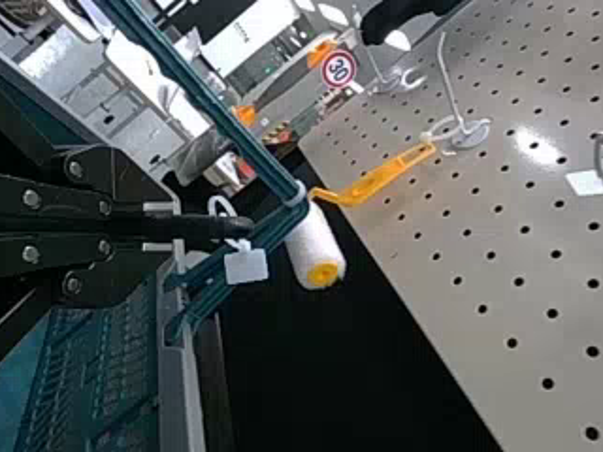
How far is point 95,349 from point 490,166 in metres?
0.336

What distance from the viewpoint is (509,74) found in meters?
0.375

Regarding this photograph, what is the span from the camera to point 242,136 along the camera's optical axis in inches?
8.70

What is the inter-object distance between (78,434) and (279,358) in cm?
27.9

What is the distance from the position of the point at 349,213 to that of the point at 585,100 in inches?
8.56

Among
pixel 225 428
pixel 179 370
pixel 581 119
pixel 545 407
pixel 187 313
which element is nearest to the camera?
pixel 545 407

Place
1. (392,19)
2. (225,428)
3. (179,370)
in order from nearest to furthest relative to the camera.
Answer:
(179,370), (392,19), (225,428)

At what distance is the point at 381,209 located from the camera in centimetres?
36.9

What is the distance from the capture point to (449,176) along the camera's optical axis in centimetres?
34.4

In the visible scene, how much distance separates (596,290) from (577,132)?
0.134m

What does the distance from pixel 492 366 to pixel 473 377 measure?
0.51 inches

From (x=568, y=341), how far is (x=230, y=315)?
0.498m

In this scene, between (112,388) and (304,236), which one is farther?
(304,236)

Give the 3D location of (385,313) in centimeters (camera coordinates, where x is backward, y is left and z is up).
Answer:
(-43.7, -9.1, -9.5)

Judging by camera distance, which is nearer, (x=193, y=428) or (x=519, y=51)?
(x=193, y=428)

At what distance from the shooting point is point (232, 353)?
583 millimetres

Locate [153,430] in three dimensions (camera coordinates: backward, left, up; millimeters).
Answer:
(-229, 80, -111)

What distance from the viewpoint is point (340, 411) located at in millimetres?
414

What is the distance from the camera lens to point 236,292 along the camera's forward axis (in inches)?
25.96

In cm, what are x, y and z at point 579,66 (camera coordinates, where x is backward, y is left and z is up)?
(-32.8, -23.8, 13.7)

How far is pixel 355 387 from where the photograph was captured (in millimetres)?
416

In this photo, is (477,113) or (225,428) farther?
(225,428)

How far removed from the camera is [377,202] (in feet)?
1.241
